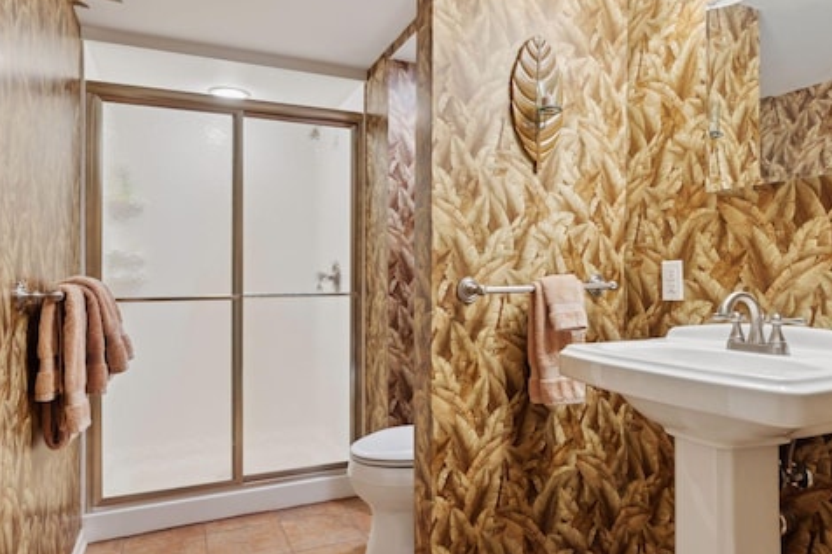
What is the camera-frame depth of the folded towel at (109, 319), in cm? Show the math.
Edge pixels: (79, 275), (125, 371)
Physical span across the view ≈ 34.0 cm
Span in pixels = √((125 − 79)² + (371 − 275)²) = 106 px
Focal length ≈ 580 px
Distance from the camera = focal length × physical span ÷ span in pixels = 580 × 34.0 ÷ 106 = 186.0 cm
